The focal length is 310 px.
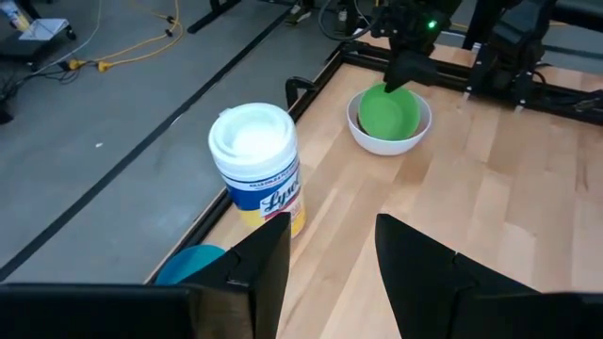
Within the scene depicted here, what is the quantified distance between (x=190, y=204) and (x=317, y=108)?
1.129 metres

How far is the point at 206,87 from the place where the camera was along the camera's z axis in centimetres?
218.8

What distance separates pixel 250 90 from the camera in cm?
212.9

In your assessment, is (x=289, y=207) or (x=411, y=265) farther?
(x=289, y=207)

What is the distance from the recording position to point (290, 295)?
0.449 meters

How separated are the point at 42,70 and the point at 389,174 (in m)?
3.105

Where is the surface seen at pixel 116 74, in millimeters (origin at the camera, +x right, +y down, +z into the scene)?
(-1486, -773, 2390)

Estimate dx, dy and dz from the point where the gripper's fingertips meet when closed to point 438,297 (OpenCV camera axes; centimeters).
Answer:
(1.9, 0.8, -4.4)

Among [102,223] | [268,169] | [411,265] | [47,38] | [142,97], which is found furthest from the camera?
[47,38]

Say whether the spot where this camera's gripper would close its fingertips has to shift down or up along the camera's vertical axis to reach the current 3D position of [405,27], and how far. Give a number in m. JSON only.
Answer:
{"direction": "up", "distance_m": 0.244}

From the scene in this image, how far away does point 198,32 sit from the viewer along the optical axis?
8.801 feet

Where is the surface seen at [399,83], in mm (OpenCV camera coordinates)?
(166, -157, 533)

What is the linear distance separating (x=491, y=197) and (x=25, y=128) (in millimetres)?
2745

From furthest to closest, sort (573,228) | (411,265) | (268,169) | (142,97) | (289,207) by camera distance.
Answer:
(142,97), (573,228), (289,207), (268,169), (411,265)

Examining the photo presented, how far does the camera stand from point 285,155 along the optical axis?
358 millimetres

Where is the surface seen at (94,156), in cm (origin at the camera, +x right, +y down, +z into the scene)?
(-129.3, -9.8, 186.5)

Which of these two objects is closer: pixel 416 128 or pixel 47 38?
pixel 416 128

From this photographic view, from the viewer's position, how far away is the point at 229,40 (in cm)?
255.6

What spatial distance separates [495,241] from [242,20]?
9.433ft

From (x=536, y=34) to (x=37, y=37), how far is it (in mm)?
3413

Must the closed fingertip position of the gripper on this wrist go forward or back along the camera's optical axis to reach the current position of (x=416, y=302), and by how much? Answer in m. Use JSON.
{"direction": "back", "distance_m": 0.035}

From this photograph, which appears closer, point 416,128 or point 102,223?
point 416,128

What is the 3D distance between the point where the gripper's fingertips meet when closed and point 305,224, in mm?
414

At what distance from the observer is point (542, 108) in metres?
0.639

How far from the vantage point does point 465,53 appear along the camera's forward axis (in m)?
0.782

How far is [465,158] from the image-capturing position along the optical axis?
1.903 feet

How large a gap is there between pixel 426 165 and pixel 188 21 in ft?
9.687
